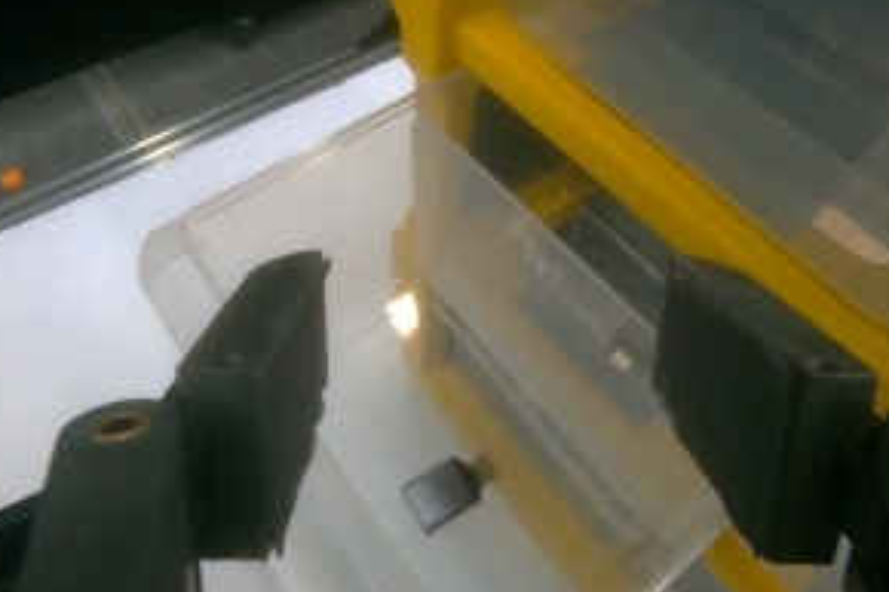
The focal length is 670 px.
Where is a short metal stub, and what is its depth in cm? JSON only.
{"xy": [442, 489], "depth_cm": 18.5}
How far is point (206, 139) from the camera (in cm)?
126.3
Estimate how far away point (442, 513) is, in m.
0.182
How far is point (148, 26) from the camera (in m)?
1.323
